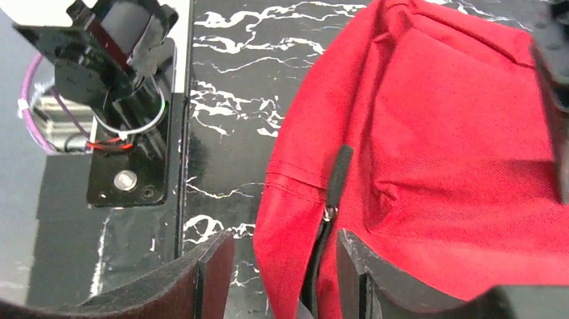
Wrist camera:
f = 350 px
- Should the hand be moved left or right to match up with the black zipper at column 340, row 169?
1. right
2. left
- 1. right
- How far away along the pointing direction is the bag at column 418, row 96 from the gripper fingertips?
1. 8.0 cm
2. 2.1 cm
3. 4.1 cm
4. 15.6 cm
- 4. 15.6 cm
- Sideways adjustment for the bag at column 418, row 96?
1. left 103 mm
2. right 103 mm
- 2. right 103 mm
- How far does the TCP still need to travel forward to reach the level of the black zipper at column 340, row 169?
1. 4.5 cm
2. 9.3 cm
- 2. 9.3 cm
